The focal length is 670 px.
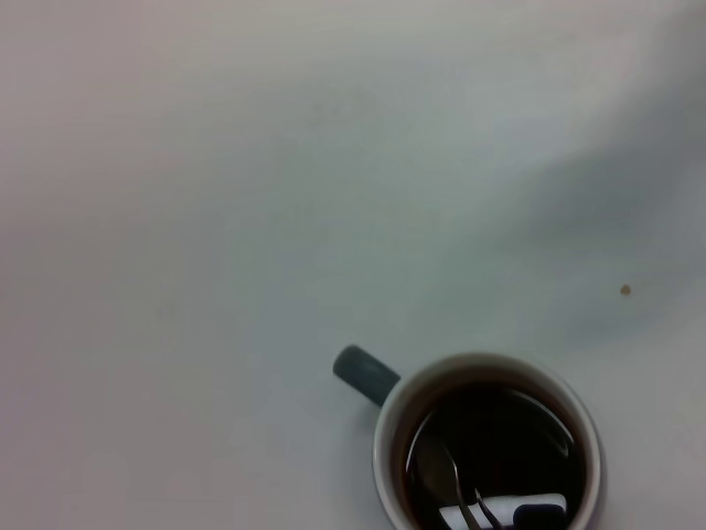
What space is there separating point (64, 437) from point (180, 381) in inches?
2.93

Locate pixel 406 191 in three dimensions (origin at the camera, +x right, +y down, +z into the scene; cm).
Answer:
(3.4, -4.3, 37.7)

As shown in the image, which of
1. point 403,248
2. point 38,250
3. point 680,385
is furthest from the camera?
point 38,250

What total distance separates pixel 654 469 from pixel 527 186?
15.2 cm

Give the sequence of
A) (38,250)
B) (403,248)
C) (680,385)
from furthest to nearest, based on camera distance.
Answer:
(38,250) → (403,248) → (680,385)

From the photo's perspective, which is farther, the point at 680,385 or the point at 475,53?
the point at 475,53

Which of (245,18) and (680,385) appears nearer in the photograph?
(680,385)

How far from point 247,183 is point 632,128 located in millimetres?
217

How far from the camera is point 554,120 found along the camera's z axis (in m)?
0.369

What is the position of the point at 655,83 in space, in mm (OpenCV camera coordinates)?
(164, -98, 360)

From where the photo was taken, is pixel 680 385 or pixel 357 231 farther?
pixel 357 231

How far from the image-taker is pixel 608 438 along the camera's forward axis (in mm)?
305

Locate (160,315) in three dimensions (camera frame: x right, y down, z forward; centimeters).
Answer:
(-10.8, 2.8, 39.3)

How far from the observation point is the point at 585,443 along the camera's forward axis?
24.0cm

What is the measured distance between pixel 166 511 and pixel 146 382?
0.071 m

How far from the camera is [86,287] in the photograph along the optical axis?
41.3 centimetres

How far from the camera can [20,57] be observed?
1.612ft

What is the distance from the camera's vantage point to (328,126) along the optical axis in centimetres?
40.6

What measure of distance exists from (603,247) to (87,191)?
314 millimetres

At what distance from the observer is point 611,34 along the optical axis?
0.378 meters

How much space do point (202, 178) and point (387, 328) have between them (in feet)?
0.511

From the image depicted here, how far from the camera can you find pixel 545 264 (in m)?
0.341

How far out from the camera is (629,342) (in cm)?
31.7
